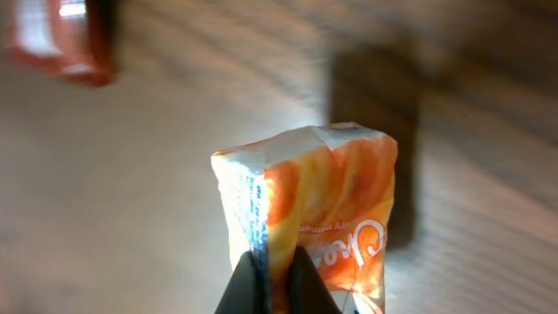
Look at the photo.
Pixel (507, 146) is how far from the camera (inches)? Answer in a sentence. Pixel (507, 146) sits 4.2in from the camera.
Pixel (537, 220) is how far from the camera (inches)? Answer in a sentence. Pixel (537, 220) sits 4.4in from the camera.
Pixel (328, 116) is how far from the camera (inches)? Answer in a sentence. Pixel (328, 116) sits 5.0in from the camera.
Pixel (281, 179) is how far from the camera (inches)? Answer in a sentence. Pixel (281, 179) sits 3.0in from the camera.
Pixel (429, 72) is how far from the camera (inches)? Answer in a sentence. Pixel (429, 72) sits 4.3in from the camera.
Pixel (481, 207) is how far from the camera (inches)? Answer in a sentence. Pixel (481, 207) sits 4.6in from the camera.
